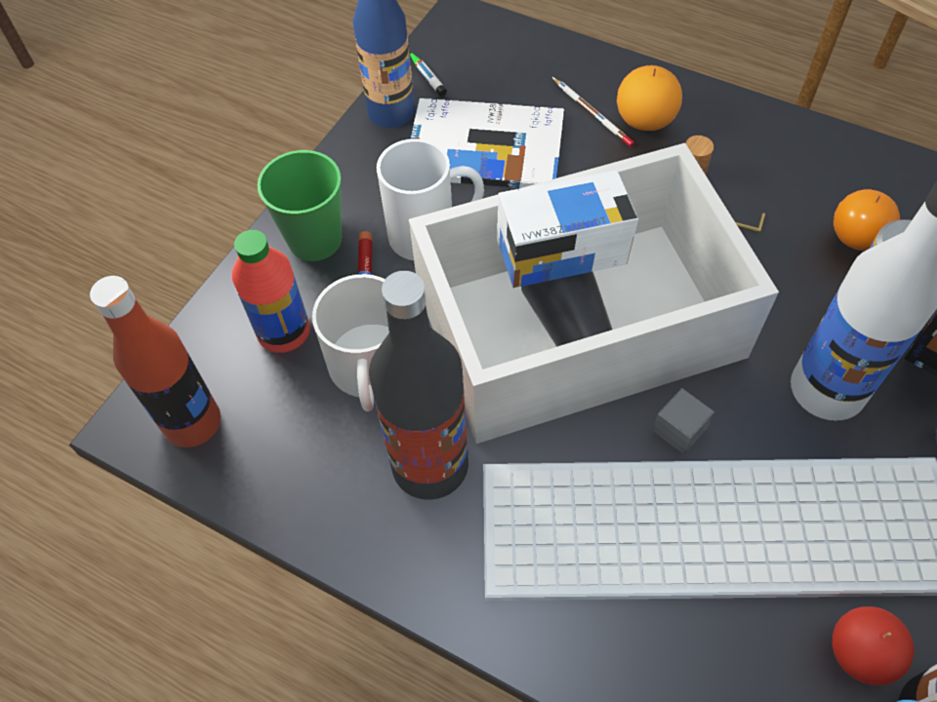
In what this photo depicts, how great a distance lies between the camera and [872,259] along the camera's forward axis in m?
0.757

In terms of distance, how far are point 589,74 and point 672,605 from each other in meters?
0.686

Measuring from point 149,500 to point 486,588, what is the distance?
934 mm

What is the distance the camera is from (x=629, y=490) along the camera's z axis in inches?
33.91

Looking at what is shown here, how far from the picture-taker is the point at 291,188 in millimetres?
1016

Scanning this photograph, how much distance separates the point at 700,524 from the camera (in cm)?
84.6

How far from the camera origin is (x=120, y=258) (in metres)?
1.836

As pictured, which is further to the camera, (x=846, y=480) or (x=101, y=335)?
(x=101, y=335)

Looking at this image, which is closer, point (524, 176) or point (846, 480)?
point (846, 480)

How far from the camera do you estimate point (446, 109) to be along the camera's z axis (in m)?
1.134

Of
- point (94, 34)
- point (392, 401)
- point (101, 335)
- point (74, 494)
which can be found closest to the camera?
point (392, 401)

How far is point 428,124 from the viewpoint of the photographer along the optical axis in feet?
3.682

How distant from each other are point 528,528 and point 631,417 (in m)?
0.165

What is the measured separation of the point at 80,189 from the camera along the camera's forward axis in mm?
1934

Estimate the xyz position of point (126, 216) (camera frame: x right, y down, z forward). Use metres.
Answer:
(-0.709, -0.278, 1.892)

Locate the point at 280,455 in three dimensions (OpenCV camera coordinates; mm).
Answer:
(-187, 104, 908)

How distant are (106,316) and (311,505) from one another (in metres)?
0.267
